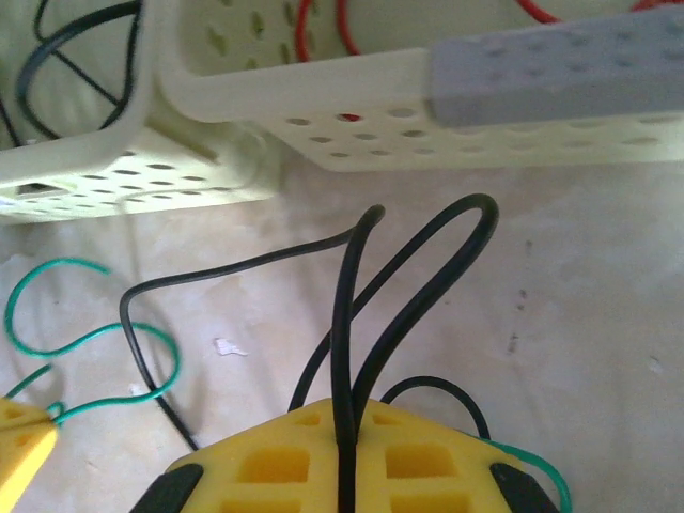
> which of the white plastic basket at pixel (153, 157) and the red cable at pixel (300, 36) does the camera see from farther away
the red cable
